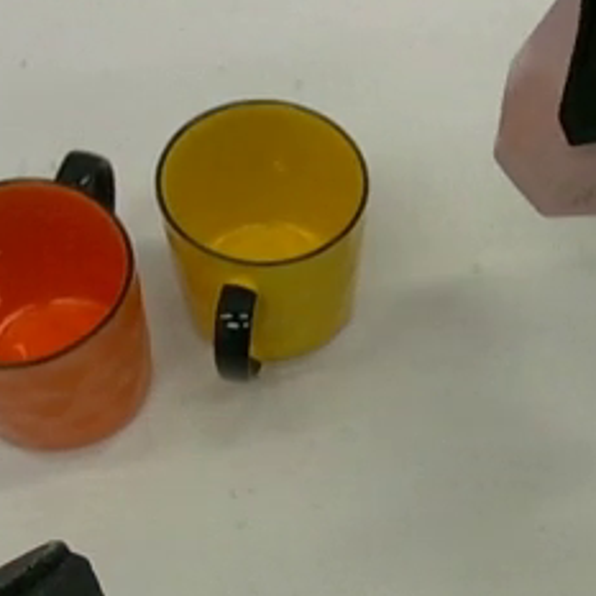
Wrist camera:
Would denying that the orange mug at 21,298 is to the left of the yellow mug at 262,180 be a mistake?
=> yes
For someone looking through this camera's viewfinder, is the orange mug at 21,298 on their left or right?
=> left
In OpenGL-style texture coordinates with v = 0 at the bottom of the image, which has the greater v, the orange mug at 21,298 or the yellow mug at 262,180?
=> the yellow mug
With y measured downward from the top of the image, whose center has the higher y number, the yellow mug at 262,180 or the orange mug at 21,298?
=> the orange mug
